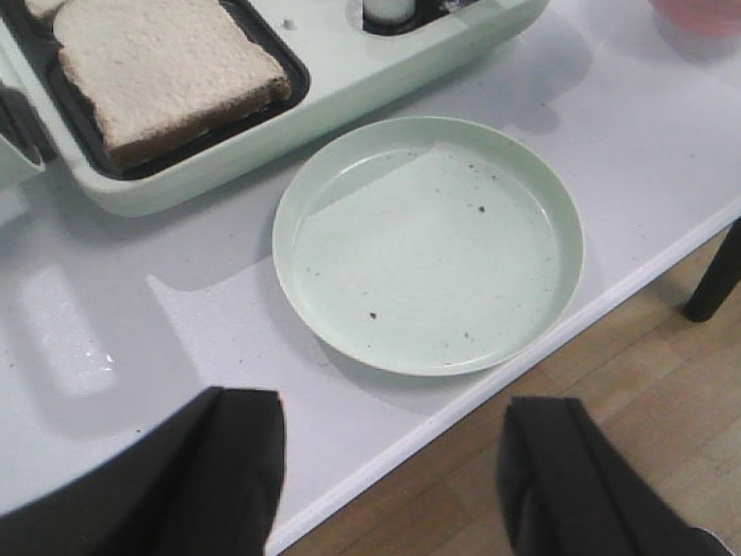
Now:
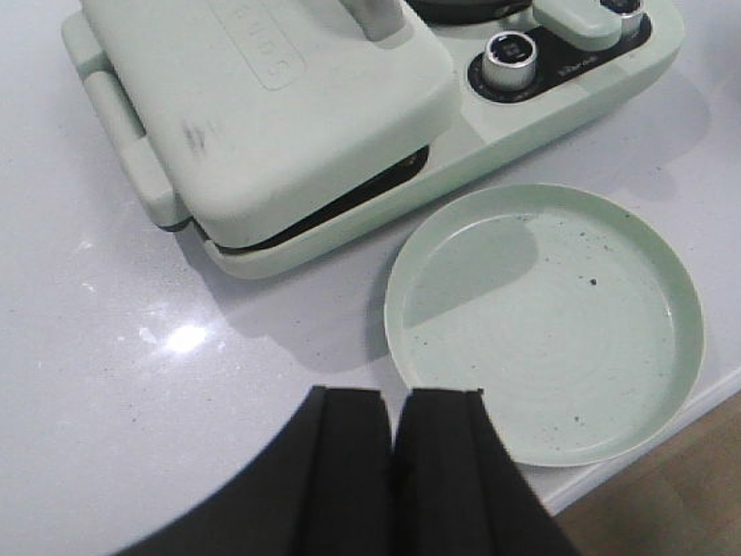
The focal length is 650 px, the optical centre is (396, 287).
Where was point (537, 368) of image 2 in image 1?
[428, 291]
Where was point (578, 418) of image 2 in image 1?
[468, 334]
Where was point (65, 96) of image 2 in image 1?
out of view
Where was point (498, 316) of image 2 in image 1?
[390, 245]
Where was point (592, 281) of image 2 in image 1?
[481, 209]
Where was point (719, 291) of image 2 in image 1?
[600, 213]
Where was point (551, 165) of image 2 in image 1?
[441, 104]
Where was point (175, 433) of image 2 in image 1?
[56, 376]
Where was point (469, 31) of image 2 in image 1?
out of view
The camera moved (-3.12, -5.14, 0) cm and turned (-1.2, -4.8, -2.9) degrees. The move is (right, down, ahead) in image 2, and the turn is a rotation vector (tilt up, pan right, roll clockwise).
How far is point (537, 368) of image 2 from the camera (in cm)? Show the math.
Same point in image 1: (428, 291)
Lens distortion: small
Without the rotation = (428, 291) rotated by (1.2, 4.8, 2.9) degrees = (483, 280)
Disparity in y = 280 - 368 = -88 px
Pixels from centre = 280 - 287 = -7 px
Depth = (focal length * move down - pixels from centre * move ahead) / disparity = (650 * (-5.14) - (-7) * 0) / (-88) = (-3341 - 0) / (-88) = -3341 / (-88) = 38.0 cm
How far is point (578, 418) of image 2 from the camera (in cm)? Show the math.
Same point in image 1: (468, 334)
Lens distortion: small
Without the rotation = (468, 334) rotated by (1.2, 4.8, 2.9) degrees = (521, 326)
Disparity in y = 326 - 418 = -92 px
Pixels from centre = 326 - 287 = 39 px
Depth = (focal length * move down - pixels from centre * move ahead) / disparity = (650 * (-5.14) - 39 * 0) / (-92) = (-3341 - 0) / (-92) = -3341 / (-92) = 36.3 cm
